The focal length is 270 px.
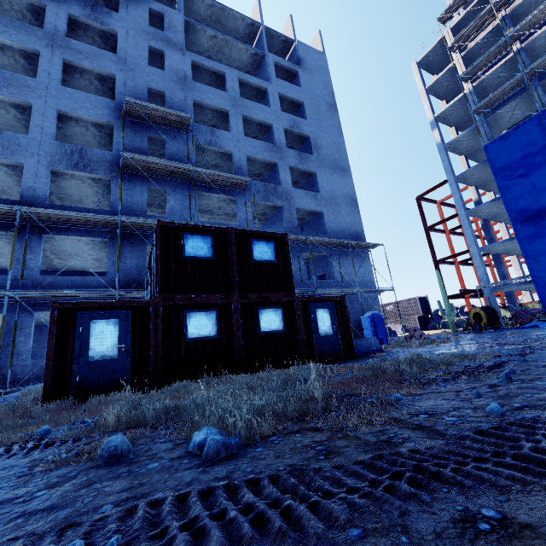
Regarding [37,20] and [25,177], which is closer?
[25,177]

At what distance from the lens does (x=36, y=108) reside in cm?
1560

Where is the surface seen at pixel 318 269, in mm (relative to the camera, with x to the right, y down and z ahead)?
(4177, -351, 24984)

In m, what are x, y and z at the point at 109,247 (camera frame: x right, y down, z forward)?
(-9.16, -1.41, 15.31)

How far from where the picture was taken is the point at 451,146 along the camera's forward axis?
97.2ft

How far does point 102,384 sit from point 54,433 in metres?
3.24

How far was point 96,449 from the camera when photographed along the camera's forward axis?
2979mm

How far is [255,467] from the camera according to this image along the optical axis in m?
2.08

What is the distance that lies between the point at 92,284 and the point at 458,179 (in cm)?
3406

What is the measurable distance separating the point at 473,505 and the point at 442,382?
334cm

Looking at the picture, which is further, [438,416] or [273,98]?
[273,98]

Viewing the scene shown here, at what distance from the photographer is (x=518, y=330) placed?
19.0 meters

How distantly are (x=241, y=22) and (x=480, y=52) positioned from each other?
80.9 feet

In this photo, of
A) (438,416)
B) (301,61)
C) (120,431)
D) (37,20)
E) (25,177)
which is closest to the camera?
(438,416)

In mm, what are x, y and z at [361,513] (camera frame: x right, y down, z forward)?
(454, 1234, 1402)

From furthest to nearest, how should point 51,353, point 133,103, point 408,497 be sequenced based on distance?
point 133,103 > point 51,353 > point 408,497

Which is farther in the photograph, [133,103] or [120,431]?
[133,103]

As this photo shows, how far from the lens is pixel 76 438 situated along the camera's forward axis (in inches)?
138

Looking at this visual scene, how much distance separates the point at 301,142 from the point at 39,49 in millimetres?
20275

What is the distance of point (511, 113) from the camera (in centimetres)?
2597

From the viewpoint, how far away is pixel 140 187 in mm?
17078

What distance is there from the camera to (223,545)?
3.97ft

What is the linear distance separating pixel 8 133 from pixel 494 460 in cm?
2199
